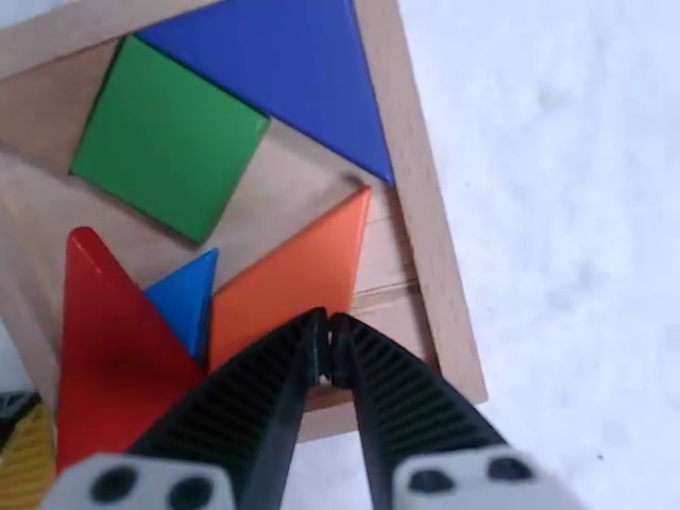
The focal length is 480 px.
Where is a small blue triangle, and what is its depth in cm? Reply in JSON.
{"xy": [186, 299], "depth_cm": 13.1}
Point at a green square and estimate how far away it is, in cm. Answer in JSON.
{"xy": [171, 139], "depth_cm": 11.5}
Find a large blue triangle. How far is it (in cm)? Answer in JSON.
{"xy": [282, 74], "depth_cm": 11.1}
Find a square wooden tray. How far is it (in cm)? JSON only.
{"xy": [424, 227], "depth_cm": 12.1}
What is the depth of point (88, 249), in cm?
12.3
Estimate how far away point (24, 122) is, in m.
0.12
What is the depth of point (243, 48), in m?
0.11
